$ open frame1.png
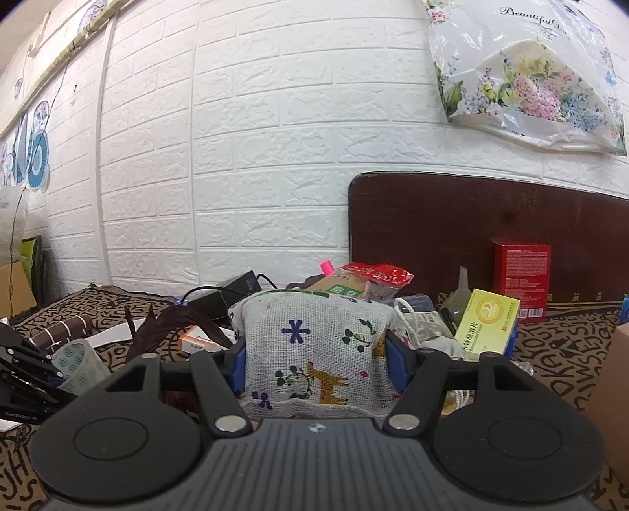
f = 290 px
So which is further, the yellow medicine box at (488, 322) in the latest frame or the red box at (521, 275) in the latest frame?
The red box
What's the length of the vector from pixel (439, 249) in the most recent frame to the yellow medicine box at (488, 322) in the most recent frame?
15.7 cm
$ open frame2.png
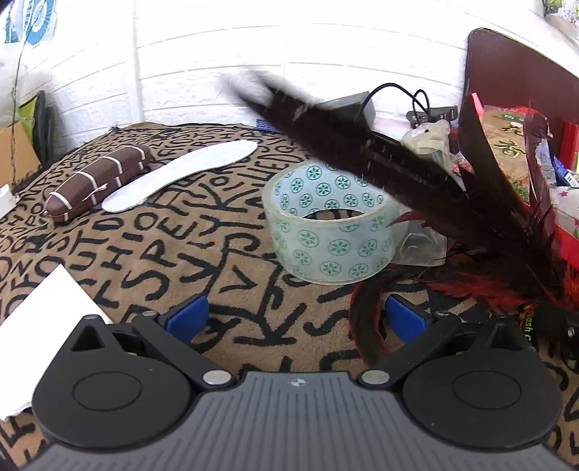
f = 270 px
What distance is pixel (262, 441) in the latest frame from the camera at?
4.2 cm
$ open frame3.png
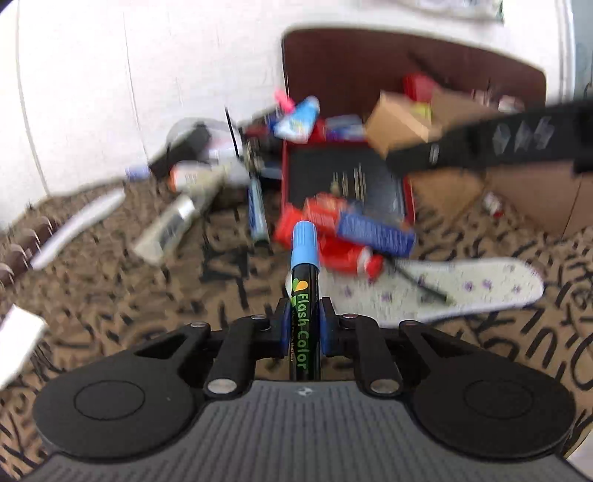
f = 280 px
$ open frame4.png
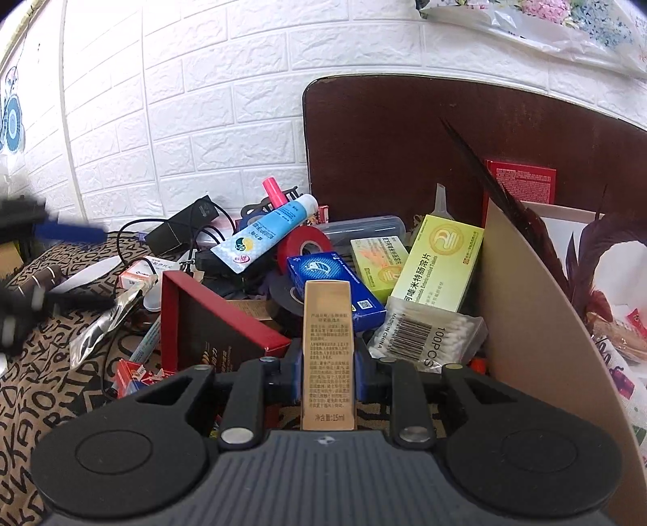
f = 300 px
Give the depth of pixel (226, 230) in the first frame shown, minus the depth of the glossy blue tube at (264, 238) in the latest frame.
20.0 cm
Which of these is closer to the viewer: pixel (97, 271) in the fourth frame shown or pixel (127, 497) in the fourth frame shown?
Pixel (127, 497) in the fourth frame shown
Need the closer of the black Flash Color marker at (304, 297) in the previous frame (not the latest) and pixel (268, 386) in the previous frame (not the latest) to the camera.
Pixel (268, 386) in the previous frame (not the latest)
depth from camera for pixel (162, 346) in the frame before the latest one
7.8 cm
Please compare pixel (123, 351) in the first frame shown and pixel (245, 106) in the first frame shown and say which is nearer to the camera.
Pixel (123, 351) in the first frame shown
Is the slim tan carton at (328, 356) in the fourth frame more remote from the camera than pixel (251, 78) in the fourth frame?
Nope
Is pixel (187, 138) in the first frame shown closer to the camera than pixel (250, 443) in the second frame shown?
Nope
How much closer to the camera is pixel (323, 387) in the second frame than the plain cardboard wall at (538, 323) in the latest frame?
5.9 cm
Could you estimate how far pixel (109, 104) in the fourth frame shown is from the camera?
36.4 cm
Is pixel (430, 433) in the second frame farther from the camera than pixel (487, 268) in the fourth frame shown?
Nope
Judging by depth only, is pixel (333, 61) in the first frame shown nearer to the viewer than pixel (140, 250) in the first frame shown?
Yep
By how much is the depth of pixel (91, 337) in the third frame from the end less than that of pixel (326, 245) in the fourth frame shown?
23.6 cm
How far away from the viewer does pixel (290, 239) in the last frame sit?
28.0 cm
